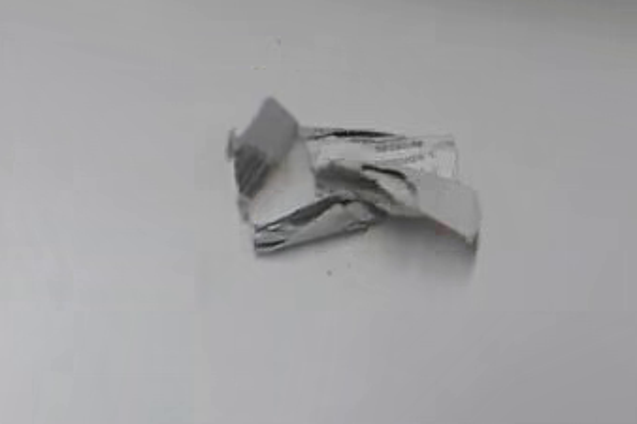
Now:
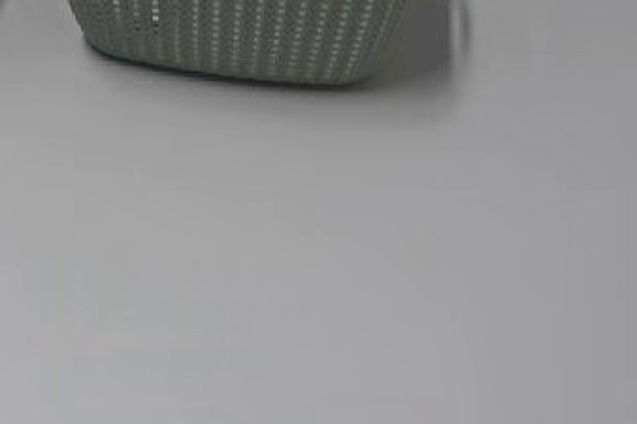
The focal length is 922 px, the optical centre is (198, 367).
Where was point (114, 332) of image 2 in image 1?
[177, 411]
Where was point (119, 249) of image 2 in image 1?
[197, 261]
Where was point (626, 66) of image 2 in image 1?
out of view
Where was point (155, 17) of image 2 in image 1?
out of view
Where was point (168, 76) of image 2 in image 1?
out of view
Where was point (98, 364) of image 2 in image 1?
out of view
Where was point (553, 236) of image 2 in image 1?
out of view
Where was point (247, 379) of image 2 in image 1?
out of view
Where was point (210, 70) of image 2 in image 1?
out of view
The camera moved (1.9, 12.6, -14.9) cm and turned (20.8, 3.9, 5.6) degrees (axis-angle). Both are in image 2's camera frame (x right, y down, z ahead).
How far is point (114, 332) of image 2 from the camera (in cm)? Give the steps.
Match in image 1: (177, 411)
Lens distortion: small
With the camera's turn undone = (177, 411) rotated by (-20.8, -3.9, -5.6) degrees = (131, 774)
Shift in y = 774 - 332 = 442 px
Pixels from centre = 774 - 367 = 407 px
Depth = (focal length * move down - pixels from centre * move ahead) / shift = (922 * 12.6 - 407 * (-14.9)) / 442 = (11617.2 - (-6064.3)) / 442 = 17681.5 / 442 = 40.0 cm
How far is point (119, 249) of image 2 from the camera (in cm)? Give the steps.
Match in image 1: (197, 261)
Lens distortion: small
With the camera's turn undone = (197, 261) rotated by (-20.8, -3.9, -5.6) degrees = (139, 605)
Shift in y = 605 - 249 = 356 px
Pixels from centre = 605 - 367 = 238 px
Depth = (focal length * move down - pixels from centre * move ahead) / shift = (922 * 12.6 - 238 * (-14.9)) / 356 = (11617.2 - (-3546.2)) / 356 = 15163.4 / 356 = 42.6 cm
